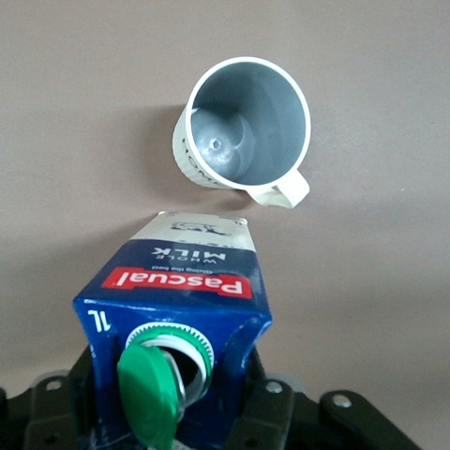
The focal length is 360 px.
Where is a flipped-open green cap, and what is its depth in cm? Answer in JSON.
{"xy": [148, 384], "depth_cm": 11.1}
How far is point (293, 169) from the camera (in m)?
0.233
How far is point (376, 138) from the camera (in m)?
0.349
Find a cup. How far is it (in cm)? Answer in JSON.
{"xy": [242, 130], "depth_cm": 32.1}
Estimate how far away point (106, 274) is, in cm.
13.7
